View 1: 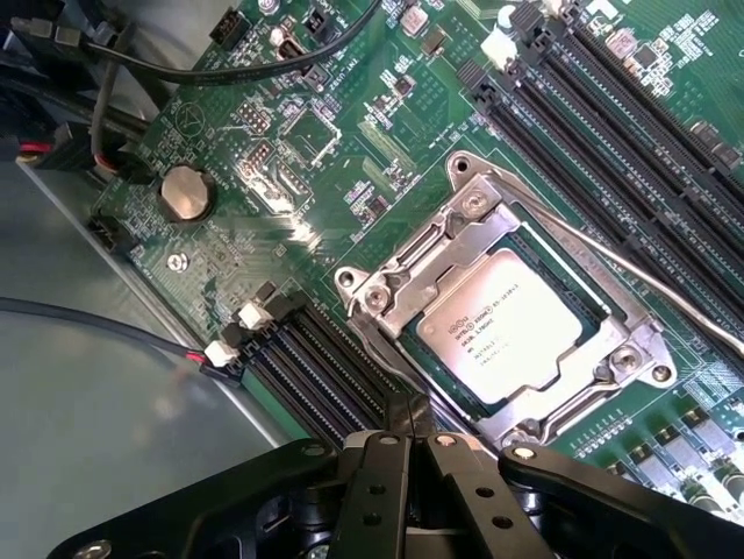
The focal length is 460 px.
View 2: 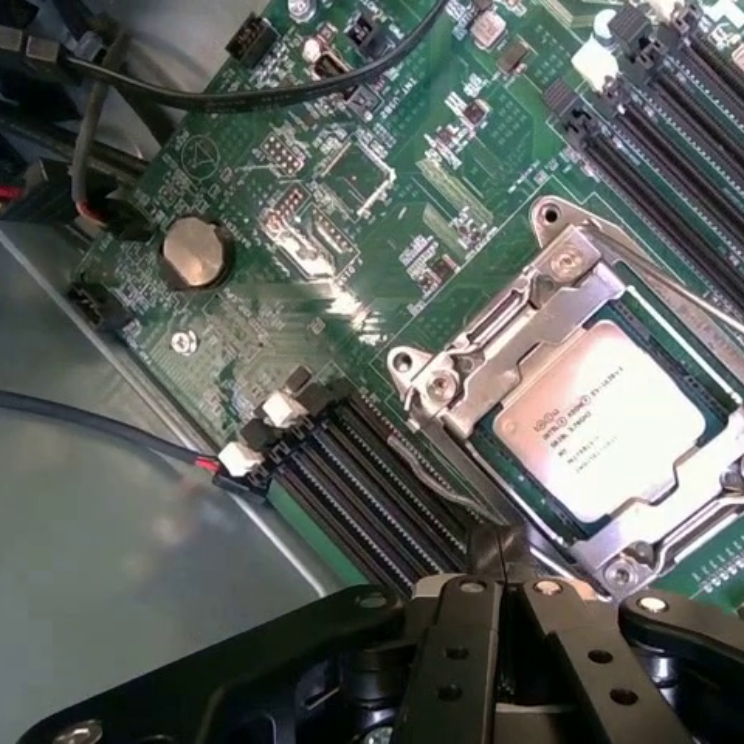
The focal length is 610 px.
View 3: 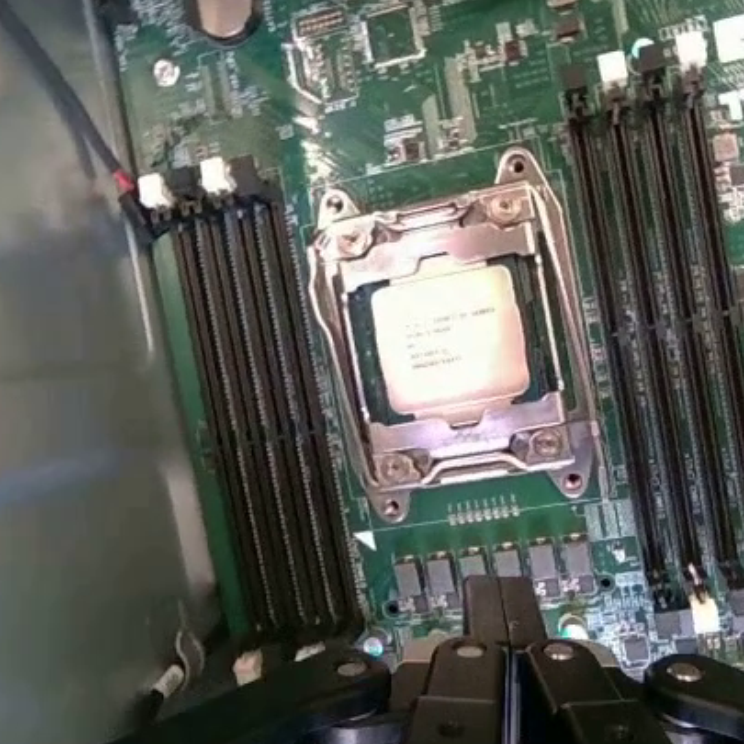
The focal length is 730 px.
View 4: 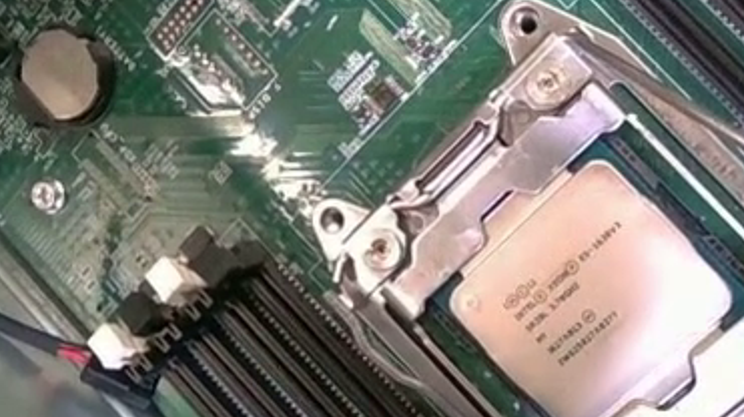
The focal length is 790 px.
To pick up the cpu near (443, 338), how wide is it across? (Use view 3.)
I'd say 4.2cm.

